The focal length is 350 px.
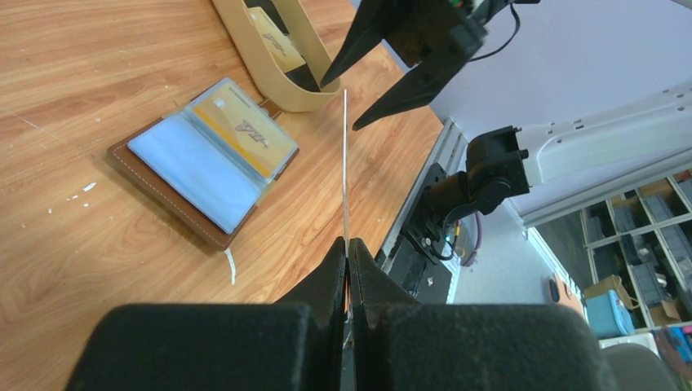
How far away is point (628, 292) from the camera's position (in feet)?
11.930

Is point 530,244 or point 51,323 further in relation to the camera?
point 530,244

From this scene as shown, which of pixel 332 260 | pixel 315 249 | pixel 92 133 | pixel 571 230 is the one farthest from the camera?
pixel 571 230

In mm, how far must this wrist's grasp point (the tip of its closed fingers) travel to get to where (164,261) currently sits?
160

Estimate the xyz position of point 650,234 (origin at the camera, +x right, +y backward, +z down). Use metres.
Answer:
(3.392, -3.955, 0.400)

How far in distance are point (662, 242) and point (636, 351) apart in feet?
11.566

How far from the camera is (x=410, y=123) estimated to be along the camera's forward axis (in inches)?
24.05

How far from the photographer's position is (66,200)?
216 millimetres

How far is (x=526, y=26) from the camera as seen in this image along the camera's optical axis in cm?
62.9

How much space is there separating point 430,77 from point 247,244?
19.7 centimetres

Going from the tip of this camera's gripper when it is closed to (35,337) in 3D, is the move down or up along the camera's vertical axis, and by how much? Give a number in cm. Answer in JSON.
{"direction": "down", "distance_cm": 5.4}

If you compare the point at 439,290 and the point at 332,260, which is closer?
the point at 332,260

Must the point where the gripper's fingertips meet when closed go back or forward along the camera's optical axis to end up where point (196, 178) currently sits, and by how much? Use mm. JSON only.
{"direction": "forward", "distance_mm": 116}

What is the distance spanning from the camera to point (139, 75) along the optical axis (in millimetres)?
288

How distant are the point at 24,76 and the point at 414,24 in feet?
0.909

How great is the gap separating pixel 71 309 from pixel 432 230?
39.4 centimetres

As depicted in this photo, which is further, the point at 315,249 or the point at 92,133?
the point at 315,249

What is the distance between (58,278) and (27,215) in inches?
1.62

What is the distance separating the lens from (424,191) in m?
0.518

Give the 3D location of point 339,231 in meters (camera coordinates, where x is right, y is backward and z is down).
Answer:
(-0.014, -0.373, 0.035)

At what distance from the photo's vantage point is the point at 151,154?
0.809ft

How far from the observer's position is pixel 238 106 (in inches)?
12.79

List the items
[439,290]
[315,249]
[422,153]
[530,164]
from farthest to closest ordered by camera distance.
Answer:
[422,153], [439,290], [530,164], [315,249]

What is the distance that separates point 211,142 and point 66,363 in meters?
0.180

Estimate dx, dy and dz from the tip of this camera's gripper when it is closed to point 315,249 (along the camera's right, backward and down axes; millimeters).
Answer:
(-35, -191, 30)

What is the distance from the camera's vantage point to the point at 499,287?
57.8cm

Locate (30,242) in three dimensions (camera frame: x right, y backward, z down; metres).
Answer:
(-0.181, -0.196, 0.024)
